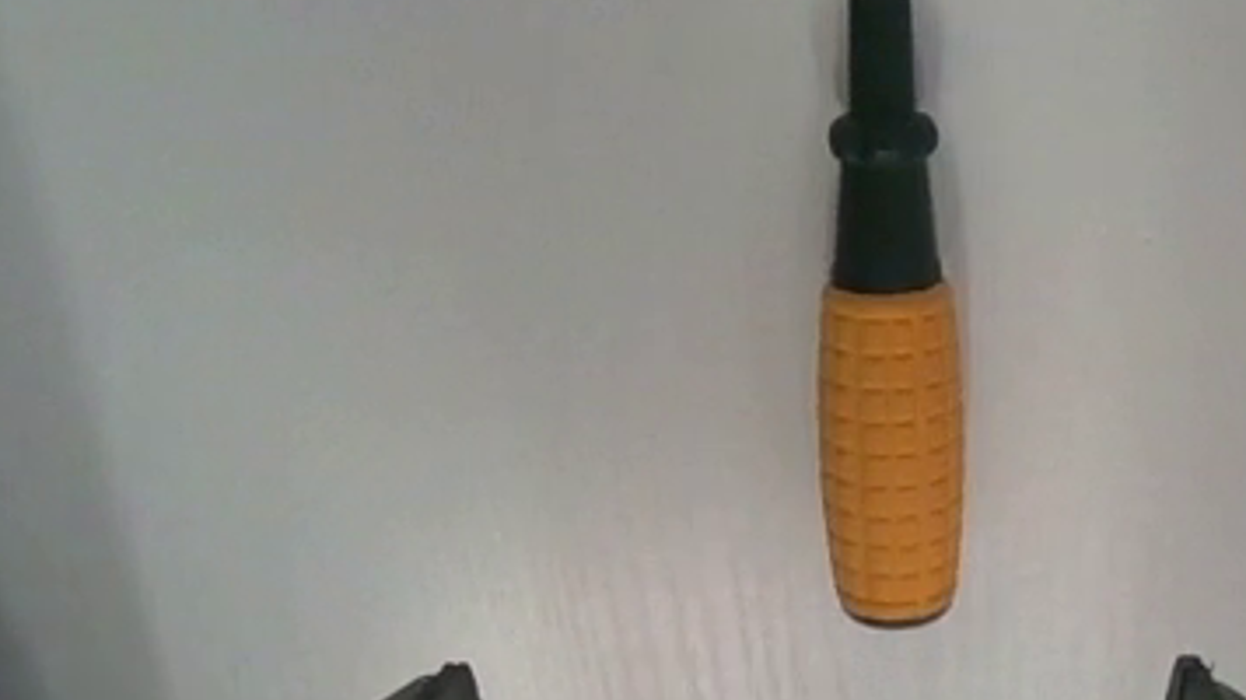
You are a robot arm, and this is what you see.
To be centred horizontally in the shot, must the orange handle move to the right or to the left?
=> Left
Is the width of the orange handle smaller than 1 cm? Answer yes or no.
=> No
